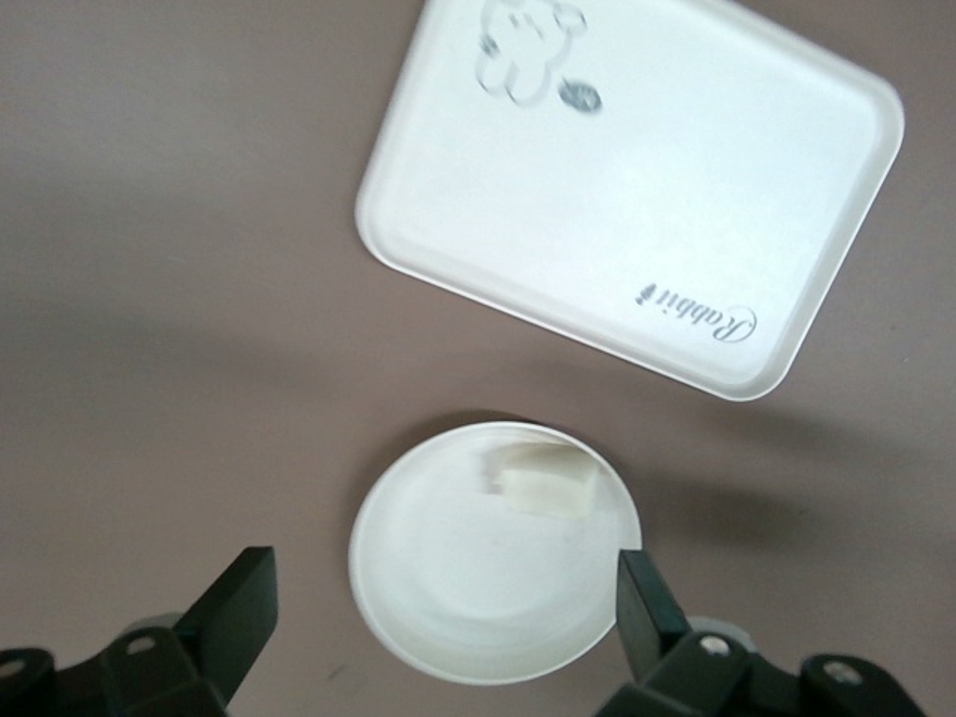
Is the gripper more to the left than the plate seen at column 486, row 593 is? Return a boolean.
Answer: True
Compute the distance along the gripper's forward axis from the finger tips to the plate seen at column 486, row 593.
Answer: 0.244 m
